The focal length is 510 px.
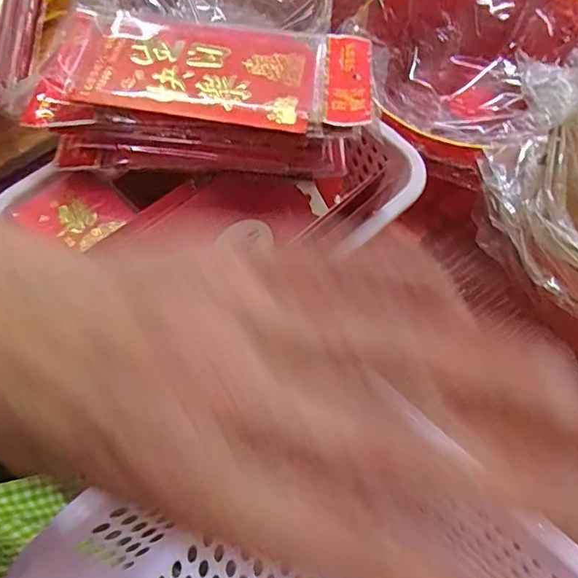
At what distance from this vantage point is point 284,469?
10.0cm

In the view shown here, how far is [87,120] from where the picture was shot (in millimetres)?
359

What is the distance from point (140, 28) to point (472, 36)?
0.344 meters

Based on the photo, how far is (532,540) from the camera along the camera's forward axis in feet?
0.863

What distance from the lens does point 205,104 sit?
13.90 inches

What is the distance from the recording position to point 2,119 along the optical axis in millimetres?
458

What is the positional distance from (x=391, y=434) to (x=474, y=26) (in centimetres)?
55.3

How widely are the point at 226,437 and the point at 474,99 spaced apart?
52.8 centimetres

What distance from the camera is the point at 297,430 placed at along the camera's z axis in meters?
0.101

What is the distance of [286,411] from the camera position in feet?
0.336

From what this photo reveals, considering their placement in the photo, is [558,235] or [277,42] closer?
[558,235]

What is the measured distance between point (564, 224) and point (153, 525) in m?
0.335

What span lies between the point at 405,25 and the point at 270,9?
16.8cm

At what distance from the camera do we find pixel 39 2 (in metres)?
0.510

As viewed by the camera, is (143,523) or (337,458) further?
(143,523)

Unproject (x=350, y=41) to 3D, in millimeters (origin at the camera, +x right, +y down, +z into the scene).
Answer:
(47, -188, 397)

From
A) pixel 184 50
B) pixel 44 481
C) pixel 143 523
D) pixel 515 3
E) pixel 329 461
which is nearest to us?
pixel 329 461

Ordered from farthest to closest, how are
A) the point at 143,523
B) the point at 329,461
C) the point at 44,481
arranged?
the point at 44,481 > the point at 143,523 > the point at 329,461

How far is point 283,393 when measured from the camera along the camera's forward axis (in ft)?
0.339

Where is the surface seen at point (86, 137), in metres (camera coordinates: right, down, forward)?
(-0.149, -0.111, 0.381)

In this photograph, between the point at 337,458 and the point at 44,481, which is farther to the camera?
the point at 44,481

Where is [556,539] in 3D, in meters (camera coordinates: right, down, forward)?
(0.138, 0.129, 0.258)

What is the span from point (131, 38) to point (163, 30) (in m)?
0.026
